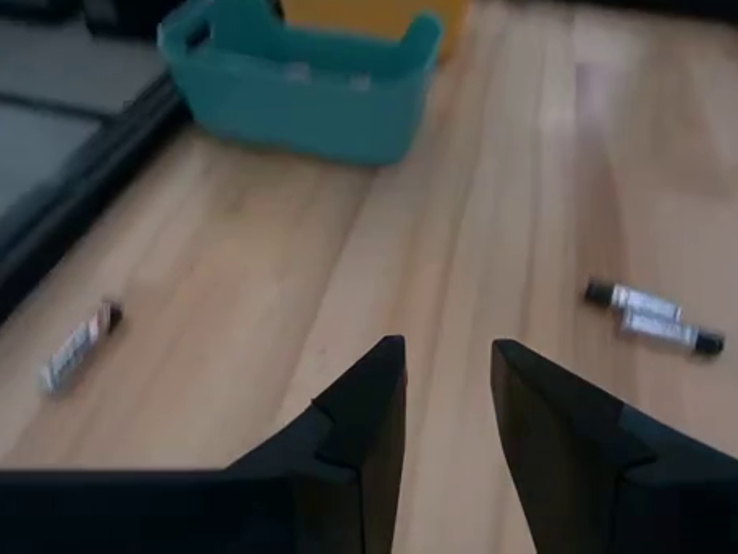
In the pointing direction, the distance still to close between the jaws and the teal bin at column 314, row 91 is 19 cm.
In the photo, the teal bin at column 314, row 91 is found to the left of the gripper.
The end effector points straight at the yellow bin at column 368, row 2 after shifting 3 cm to the left and 11 cm up.
Along where the gripper points, the separation between its tips and the yellow bin at column 368, row 2 is 32 cm.
Seen from the wrist camera, the teal bin at column 314, row 91 sits off the gripper axis vertically, at 5 cm up.
